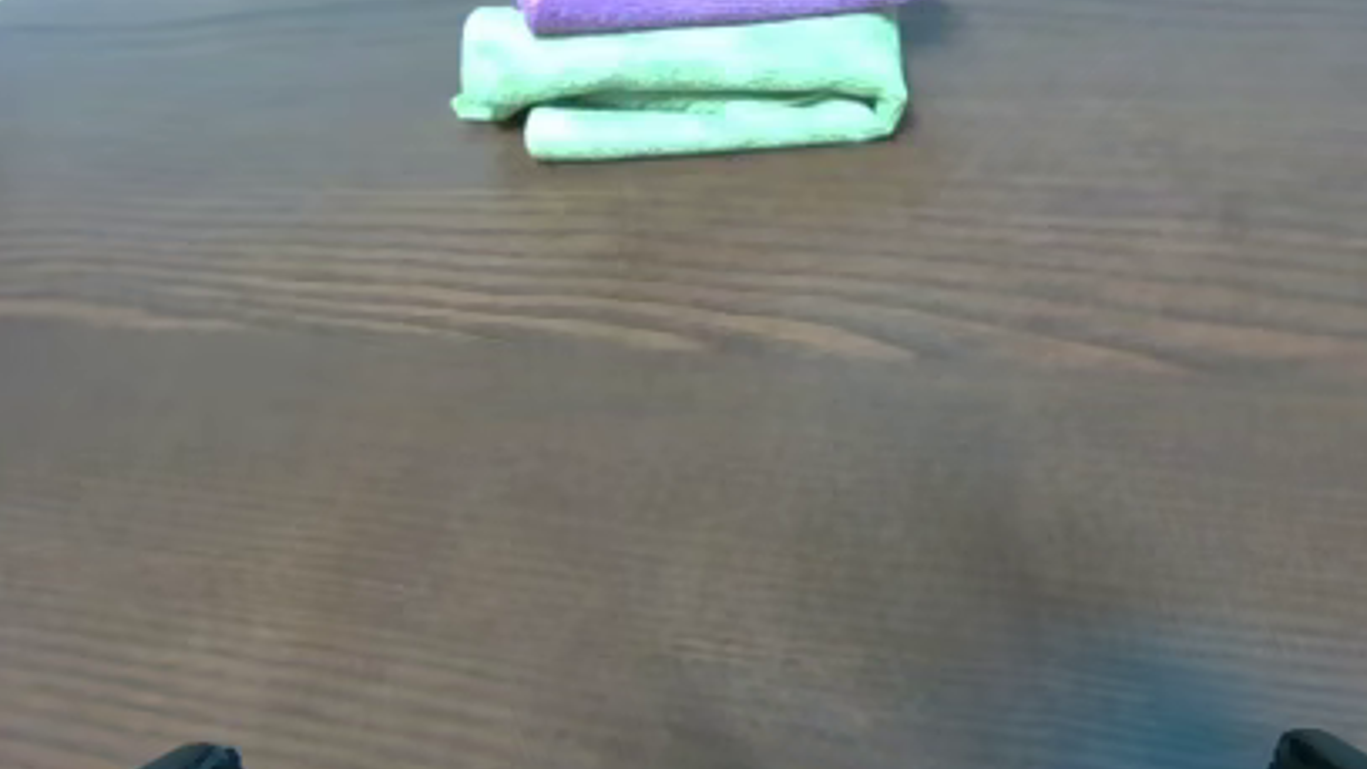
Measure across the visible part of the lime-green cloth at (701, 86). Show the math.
Physical span ≈ 16.2 cm
Opposite edges: (462, 82), (905, 90)
Span in the image = √((905 - 462)² + (90 - 82)²) = 443 px
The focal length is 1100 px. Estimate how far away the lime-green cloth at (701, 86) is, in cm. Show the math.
Distance = focal length × physical span / span in the image = 1100 × 16.2 / 443 = 40.2 cm
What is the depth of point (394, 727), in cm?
25.2
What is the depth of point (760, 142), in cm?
39.5
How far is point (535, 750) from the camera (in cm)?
24.4
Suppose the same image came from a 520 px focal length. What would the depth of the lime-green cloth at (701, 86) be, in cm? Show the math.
Distance = focal length × physical span / span in the image = 520 × 16.2 / 443 = 19.0 cm
